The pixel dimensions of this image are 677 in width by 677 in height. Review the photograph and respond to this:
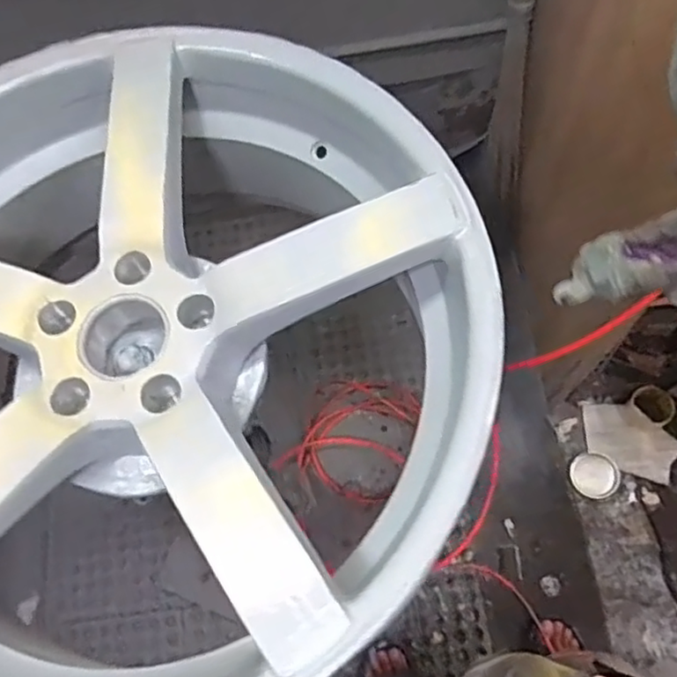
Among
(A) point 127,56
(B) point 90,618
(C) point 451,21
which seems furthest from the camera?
(B) point 90,618

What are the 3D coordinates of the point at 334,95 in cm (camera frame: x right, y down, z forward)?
(-0.3, -19.4, 51.6)

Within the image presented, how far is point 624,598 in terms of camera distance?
1214 millimetres

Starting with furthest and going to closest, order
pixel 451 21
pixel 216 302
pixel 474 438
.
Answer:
1. pixel 451 21
2. pixel 216 302
3. pixel 474 438

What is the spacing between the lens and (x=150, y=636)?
51.16 inches

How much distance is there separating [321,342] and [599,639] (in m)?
0.812

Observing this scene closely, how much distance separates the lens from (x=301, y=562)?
1.247 ft

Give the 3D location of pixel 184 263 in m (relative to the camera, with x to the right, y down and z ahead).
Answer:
(-0.127, -0.062, 0.531)

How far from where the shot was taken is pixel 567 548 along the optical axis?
4.128 ft

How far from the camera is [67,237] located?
687 mm

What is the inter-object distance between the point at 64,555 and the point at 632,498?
3.967 feet

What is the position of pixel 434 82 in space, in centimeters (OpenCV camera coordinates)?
(19.6, -52.3, 131.9)

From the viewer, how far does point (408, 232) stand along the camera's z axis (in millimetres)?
470

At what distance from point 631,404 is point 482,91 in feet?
2.313

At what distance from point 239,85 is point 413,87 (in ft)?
2.763

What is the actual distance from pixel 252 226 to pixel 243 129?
447mm

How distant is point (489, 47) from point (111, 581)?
50.11 inches

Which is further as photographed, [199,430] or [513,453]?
[513,453]

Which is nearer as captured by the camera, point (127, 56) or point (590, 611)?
point (127, 56)

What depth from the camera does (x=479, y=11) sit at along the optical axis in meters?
1.127

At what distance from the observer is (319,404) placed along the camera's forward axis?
1.474 m

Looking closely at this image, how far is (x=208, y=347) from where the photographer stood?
1.543 ft

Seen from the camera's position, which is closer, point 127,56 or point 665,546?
point 127,56
